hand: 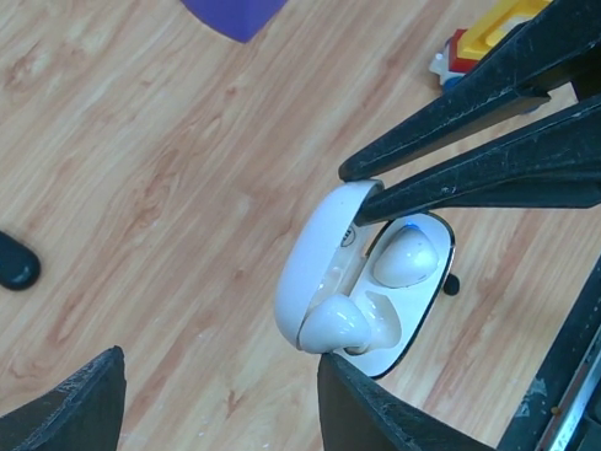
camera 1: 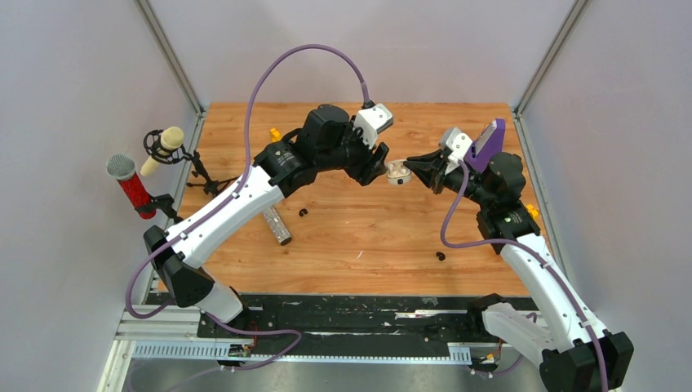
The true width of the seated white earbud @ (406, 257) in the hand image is 1.7 cm.
